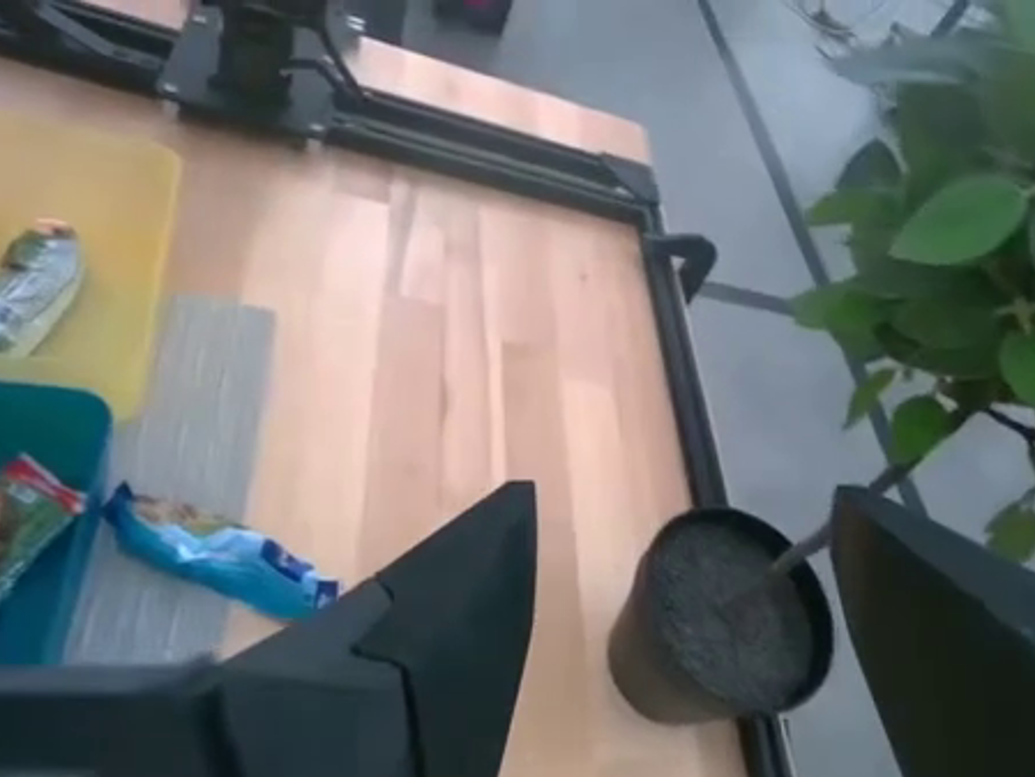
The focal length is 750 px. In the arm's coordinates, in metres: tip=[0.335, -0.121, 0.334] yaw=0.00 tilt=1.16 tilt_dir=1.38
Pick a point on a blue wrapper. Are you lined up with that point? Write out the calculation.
Blue wrapper: at (197, 545)
Going straight down, the gripper lands: below the image
Offset right in the image ≈ -0.115 m
Offset up in the image ≈ 0.150 m
Image right, in the arm's axes = (cos(yaw), sin(yaw)) = (cos(0.00), sin(0.00)) = (1.000, 0.000)
Image up, in the arm's axes = (-sin(yaw), cos(yaw)) = (0.000, 1.000)
Move = offset right × image right + offset up × image up = -0.115 × (1.000, 0.000) + 0.150 × (0.000, 1.000) = (-0.115, 0.150) m
Target = tip + move = (0.335, -0.121) + (-0.115, 0.150) = (0.220, 0.029) m
Distance to move = √((-0.115)² + 0.150²) = 0.189 m
Lined up (within 0.02 m)? 0.189 ≥ 0.02, so no
